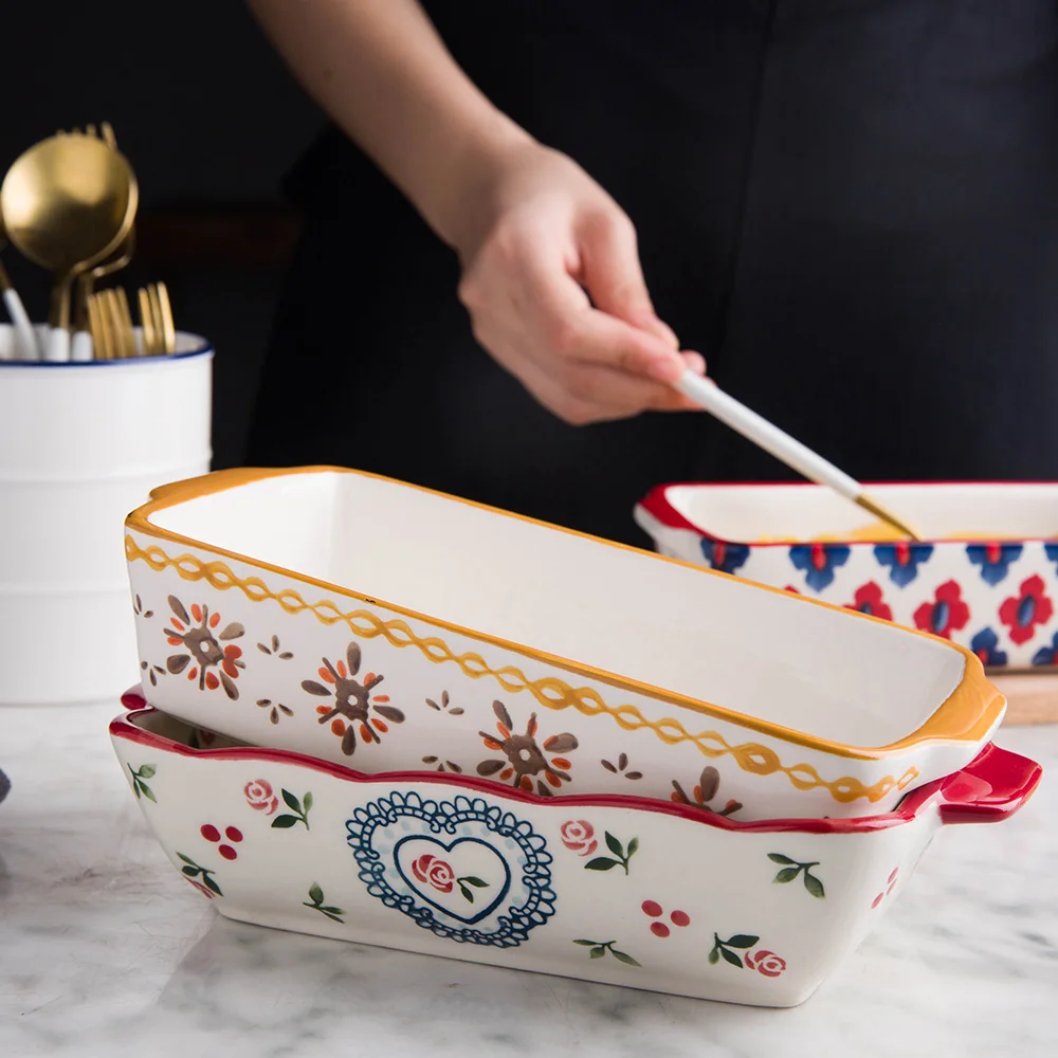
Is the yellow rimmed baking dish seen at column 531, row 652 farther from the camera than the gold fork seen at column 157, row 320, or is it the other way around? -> the gold fork
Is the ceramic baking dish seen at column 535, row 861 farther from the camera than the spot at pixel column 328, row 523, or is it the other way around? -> the spot at pixel column 328, row 523
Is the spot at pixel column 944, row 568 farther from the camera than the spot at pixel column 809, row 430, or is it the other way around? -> the spot at pixel column 809, row 430
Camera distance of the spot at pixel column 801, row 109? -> 104.6 cm
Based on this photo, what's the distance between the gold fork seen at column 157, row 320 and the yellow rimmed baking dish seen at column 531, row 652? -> 32.6 cm
